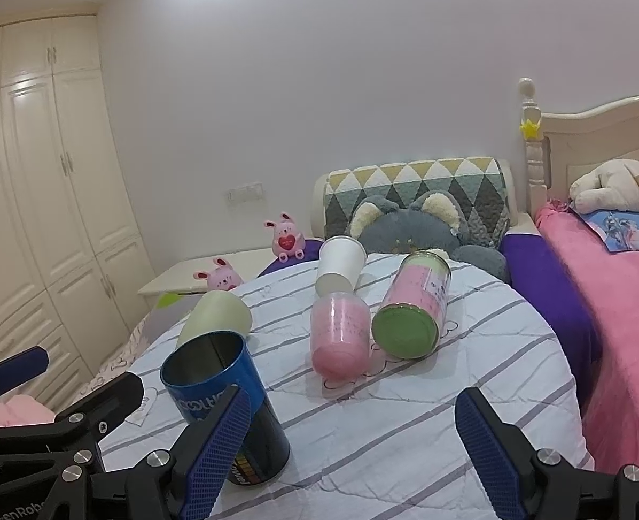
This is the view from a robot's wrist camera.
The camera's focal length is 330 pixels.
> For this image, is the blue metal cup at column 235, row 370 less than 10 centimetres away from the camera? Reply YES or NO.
NO
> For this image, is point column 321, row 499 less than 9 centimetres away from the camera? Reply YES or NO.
NO
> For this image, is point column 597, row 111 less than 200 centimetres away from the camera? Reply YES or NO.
YES
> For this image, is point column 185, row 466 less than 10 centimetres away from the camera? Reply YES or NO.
YES
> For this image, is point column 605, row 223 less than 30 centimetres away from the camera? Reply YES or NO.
NO
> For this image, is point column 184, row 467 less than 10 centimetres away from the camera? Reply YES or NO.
YES
